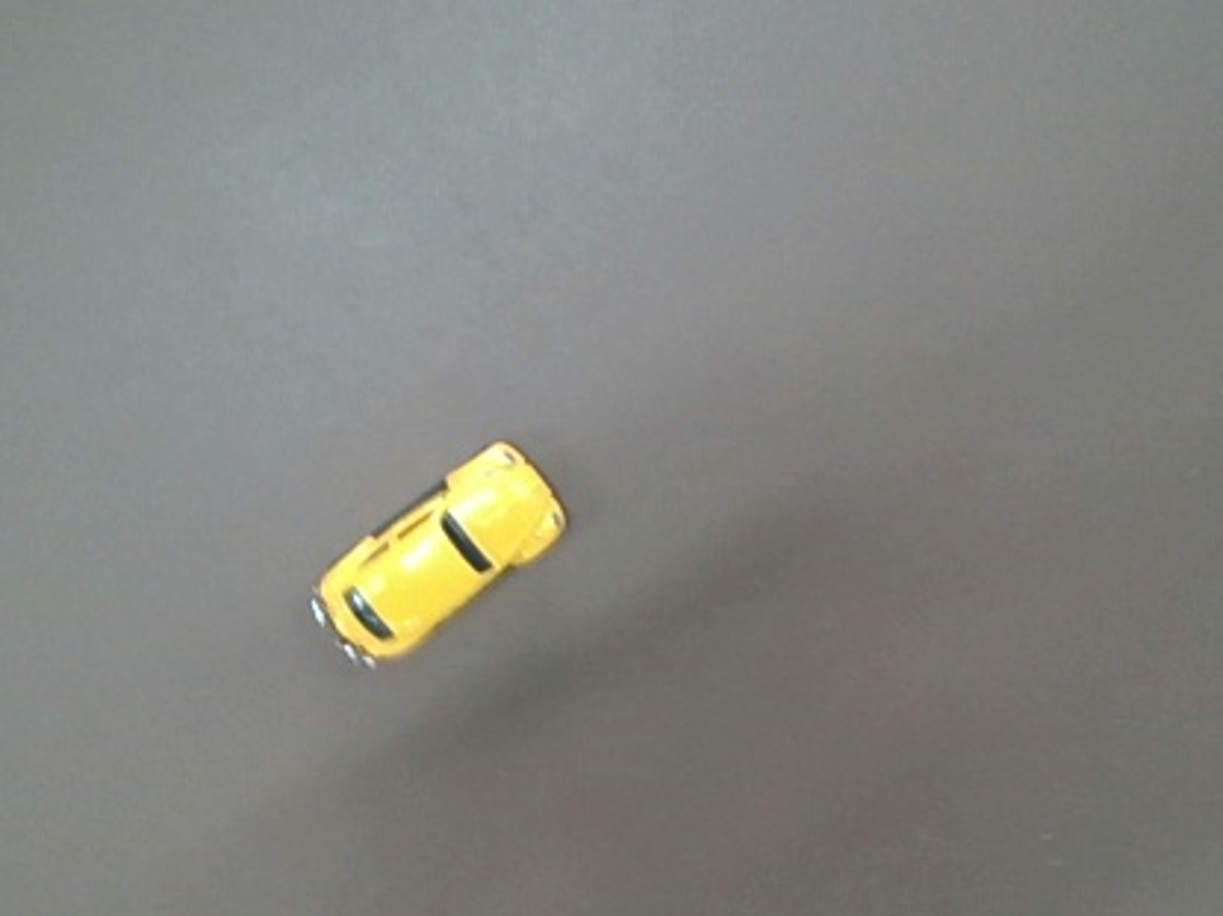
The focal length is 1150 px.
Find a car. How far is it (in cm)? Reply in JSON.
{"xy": [437, 552], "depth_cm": 45.6}
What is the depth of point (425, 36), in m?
0.438
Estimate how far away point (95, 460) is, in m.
0.468
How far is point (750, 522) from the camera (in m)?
0.499
